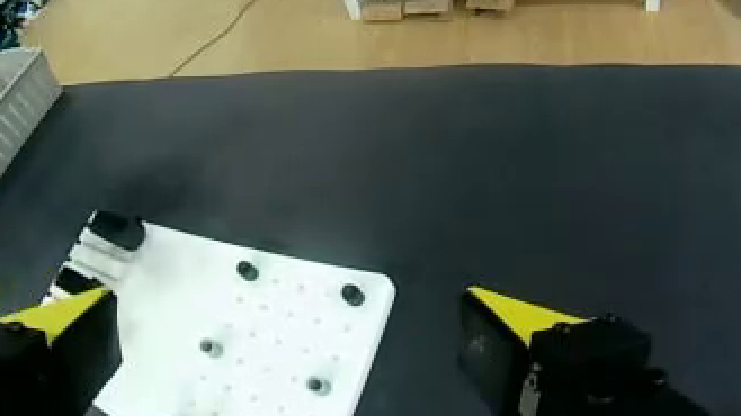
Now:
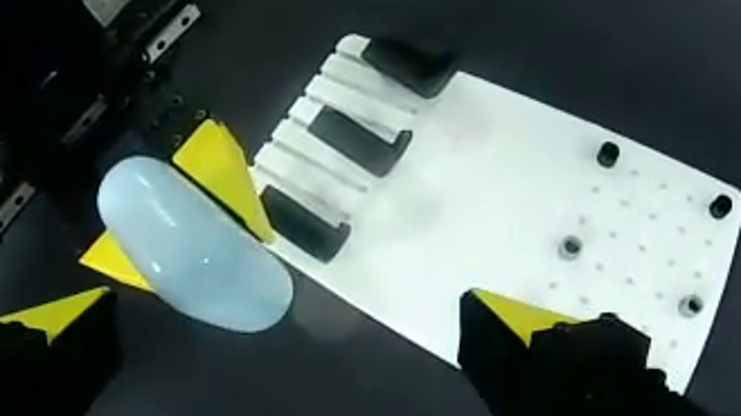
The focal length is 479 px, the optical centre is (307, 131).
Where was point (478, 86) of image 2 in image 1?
[165, 234]
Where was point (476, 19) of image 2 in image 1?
[181, 179]
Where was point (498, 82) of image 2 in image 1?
[179, 227]
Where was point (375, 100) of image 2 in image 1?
[106, 255]
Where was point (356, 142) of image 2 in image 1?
[81, 289]
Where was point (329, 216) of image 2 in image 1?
hidden
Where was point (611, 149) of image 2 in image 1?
[247, 266]
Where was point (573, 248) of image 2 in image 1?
[214, 349]
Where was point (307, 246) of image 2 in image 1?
hidden
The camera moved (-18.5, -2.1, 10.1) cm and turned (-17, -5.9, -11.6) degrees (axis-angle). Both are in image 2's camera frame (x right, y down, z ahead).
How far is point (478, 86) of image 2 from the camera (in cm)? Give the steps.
Same point in image 1: (165, 234)
Lens distortion: too large to triangulate
Depth ≈ 28.7 cm
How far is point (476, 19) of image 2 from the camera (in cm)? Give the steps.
Same point in image 1: (181, 179)
Lens distortion: too large to triangulate
Depth ≈ 32.0 cm
